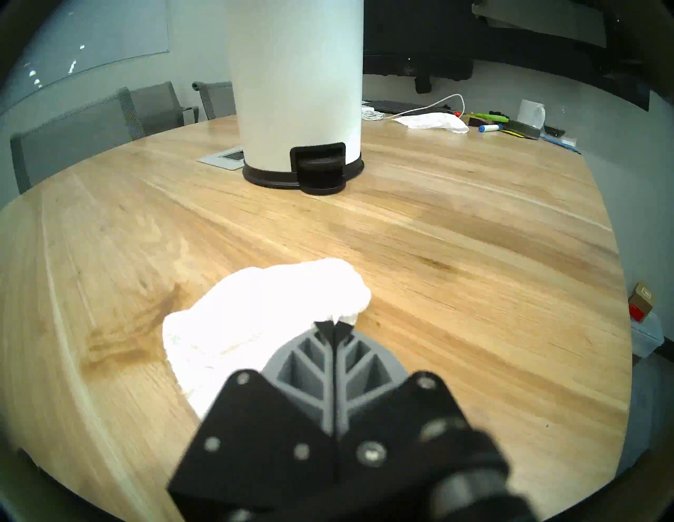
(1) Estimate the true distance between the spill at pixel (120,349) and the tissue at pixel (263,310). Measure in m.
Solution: It's about 0.094 meters.
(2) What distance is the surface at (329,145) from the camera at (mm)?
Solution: It's roughly 300 millimeters from the lens.
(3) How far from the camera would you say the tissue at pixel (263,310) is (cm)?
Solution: I'd say 14.9 centimeters.
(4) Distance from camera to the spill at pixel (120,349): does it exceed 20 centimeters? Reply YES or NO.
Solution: NO
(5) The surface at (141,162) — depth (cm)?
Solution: Estimated at 46.2 centimeters.
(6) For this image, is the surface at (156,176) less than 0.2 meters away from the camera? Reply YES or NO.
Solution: NO
